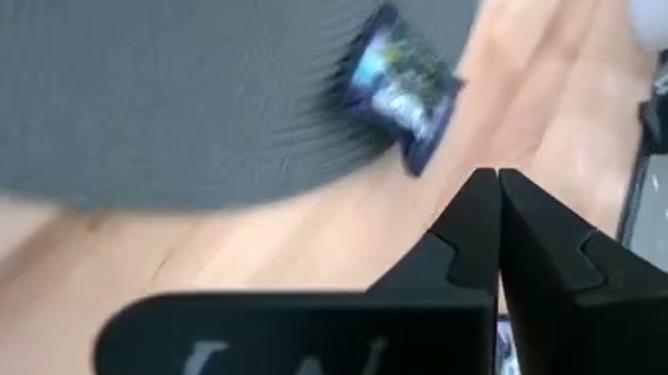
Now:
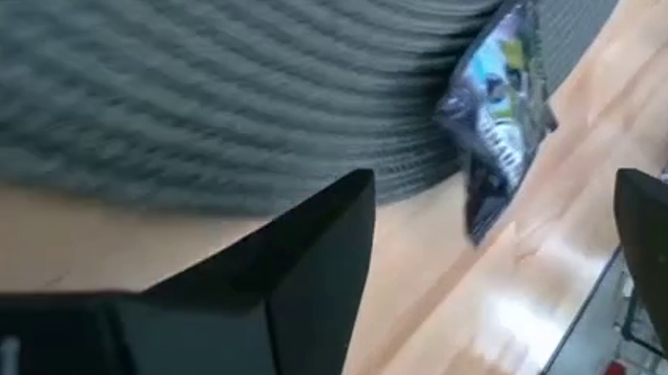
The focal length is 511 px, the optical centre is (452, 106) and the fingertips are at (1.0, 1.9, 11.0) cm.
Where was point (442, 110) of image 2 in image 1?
[345, 107]
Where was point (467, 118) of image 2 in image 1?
[368, 105]
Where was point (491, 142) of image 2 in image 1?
[391, 112]
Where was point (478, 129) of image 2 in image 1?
[377, 109]
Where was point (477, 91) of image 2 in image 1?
[366, 87]
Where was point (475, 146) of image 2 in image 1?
[386, 121]
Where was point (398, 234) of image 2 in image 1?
[368, 198]
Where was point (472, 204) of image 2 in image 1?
[406, 157]
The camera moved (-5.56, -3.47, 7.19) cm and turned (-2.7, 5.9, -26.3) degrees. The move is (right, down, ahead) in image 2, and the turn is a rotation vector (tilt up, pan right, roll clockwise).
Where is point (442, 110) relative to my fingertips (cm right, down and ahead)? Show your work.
Match in image 1: (345, 107)
Lens distortion: small
Corrected for the turn = (345, 107) rotated by (2.7, -5.9, 26.3) degrees = (307, 22)
Parallax in x = 307 − 442 = -135 px
Pixels from centre = 307 − 452 = -145 px
Depth = (focal length × move right − pixels from centre × move ahead) ÷ parallax = (511 × (-5.56) − (-145) × 7.19) ÷ (-135) = (-2841.16 − (-1042.55)) ÷ (-135) = -1798.61 ÷ (-135) = 13.3 cm
Right of the camera = (x − centre x) × depth ÷ focal length = (442 − 452) × 13.3 ÷ 511 = -0.3 cm
Down from the camera = (y − centre y) × depth ÷ focal length = (110 − 106) × 13.3 ÷ 511 = 0.1 cm
From the fingertips = (right, down, depth) − fingertips = (-0.3, 0.1, 13.3) − (1.0, 1.9, 11.0) = (-1.3, -1.8, 2.3) cm
Between the fingers? no
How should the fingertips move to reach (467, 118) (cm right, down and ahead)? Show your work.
Match in image 1: (368, 105)
Lens distortion: small
Corrected for the turn = (368, 105) rotated by (2.7, -5.9, 26.3) degrees = (329, 31)
Parallax in x = 329 − 467 = -138 px
Pixels from centre = 329 − 452 = -123 px
Depth = (focal length × move right − pixels from centre × move ahead) ÷ parallax = (511 × (-5.56) − (-123) × 7.19) ÷ (-138) = (-2841.16 − (-884.37)) ÷ (-138) = -1956.79 ÷ (-138) = 14.2 cm
Right of the camera = (x − centre x) × depth ÷ focal length = (467 − 452) × 14.2 ÷ 511 = 0.4 cm
Down from the camera = (y − centre y) × depth ÷ focal length = (118 − 106) × 14.2 ÷ 511 = 0.3 cm
From the fingertips = (right, down, depth) − fingertips = (0.4, 0.3, 14.2) − (1.0, 1.9, 11.0) = (-0.6, -1.6, 3.2) cm
Between the fingers? no
